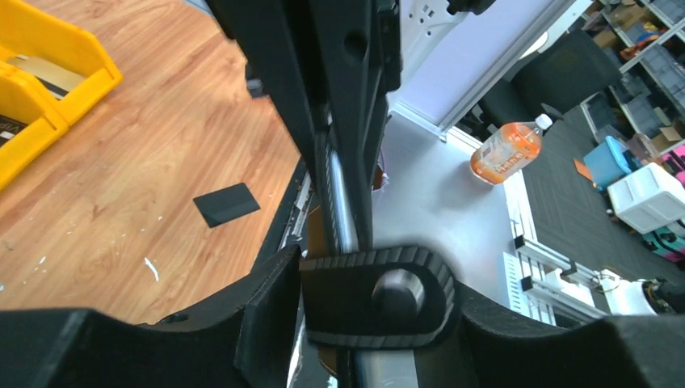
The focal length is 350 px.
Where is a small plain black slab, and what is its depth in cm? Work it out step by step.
Position in the image: (227, 204)
Edge pixels: (201, 213), (251, 194)
Size in the image = √((251 - 201)² + (213 - 194)²) = 53 px
Real size ≈ 8.1 cm
Depth = focal length × real size / size in the image = 350 × 8.1 / 53 = 53.5 cm
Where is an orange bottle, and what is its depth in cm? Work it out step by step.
Position in the image: (510, 149)
Edge pixels: (478, 176), (548, 117)
Size in the image = √((548 - 478)² + (176 - 117)²) = 92 px
Real size ≈ 20.4 cm
Depth = focal length × real size / size in the image = 350 × 20.4 / 92 = 77.6 cm
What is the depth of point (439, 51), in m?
0.796
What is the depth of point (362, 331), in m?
0.098
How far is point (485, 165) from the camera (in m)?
0.859
